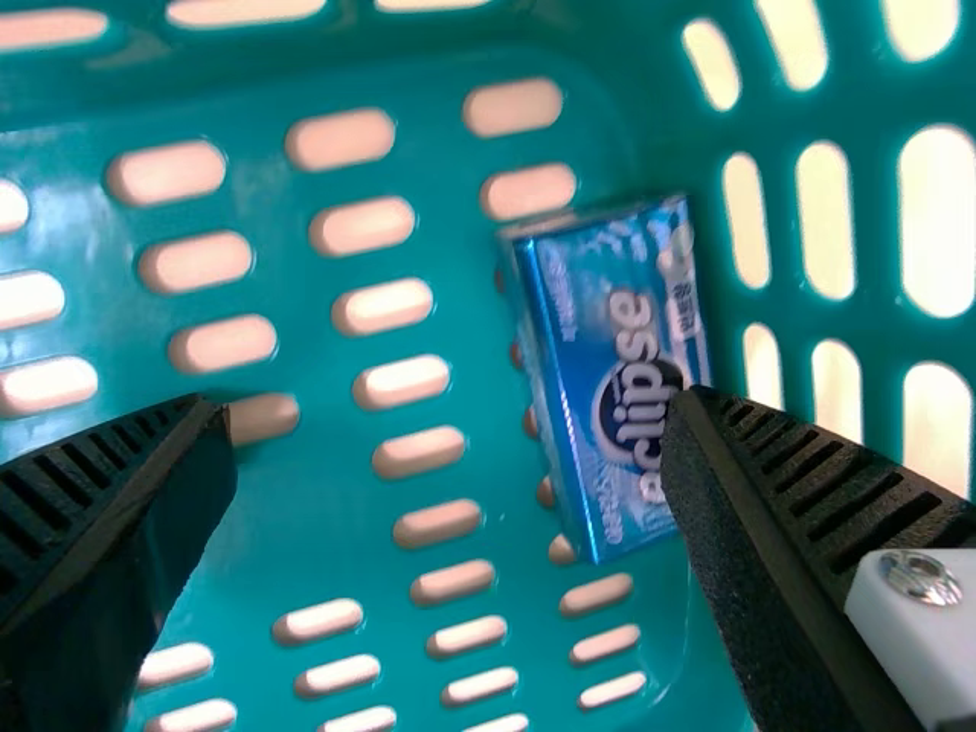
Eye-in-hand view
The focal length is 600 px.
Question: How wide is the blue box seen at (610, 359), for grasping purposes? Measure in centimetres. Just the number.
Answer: 3.9

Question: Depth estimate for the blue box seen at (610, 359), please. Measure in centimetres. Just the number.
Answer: 12.6

